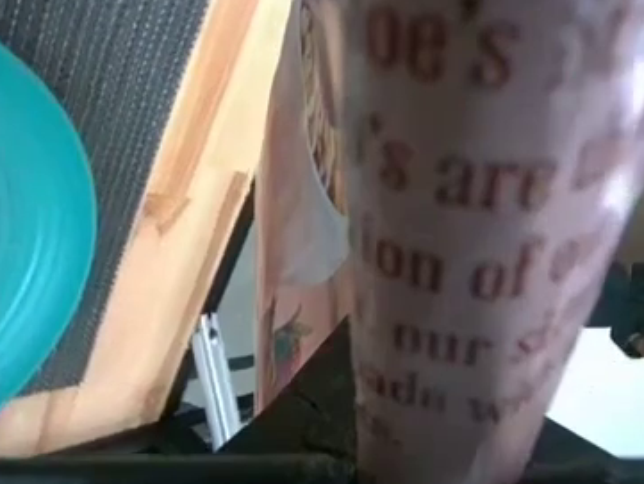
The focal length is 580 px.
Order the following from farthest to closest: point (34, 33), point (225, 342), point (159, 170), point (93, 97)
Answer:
1. point (225, 342)
2. point (159, 170)
3. point (93, 97)
4. point (34, 33)

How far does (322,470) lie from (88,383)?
1.424 ft

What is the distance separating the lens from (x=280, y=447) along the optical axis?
0.196ft

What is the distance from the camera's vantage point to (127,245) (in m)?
0.392

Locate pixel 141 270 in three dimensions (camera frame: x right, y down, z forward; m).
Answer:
(-0.129, 0.020, 0.413)

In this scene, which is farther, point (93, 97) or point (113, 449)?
point (113, 449)

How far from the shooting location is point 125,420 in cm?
47.6

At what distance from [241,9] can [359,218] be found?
1.180ft

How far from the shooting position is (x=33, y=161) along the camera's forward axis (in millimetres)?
287

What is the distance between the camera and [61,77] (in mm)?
305

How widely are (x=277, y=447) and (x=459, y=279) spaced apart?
27mm

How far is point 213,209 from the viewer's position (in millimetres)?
442

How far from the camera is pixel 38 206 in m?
0.302

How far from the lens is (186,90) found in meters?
0.370

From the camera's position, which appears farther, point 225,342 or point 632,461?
point 225,342

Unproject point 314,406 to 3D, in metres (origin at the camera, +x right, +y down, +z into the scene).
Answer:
(-0.001, 0.019, 0.069)

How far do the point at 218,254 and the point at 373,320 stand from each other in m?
0.425

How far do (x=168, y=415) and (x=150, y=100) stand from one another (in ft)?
0.962

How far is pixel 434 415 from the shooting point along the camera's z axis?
0.054m

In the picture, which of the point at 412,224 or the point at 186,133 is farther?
the point at 186,133

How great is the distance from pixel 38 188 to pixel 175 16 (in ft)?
0.422

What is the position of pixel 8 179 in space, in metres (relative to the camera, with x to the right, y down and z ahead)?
(-0.158, -0.032, 0.290)

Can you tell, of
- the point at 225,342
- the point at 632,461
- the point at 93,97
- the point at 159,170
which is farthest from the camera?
the point at 225,342
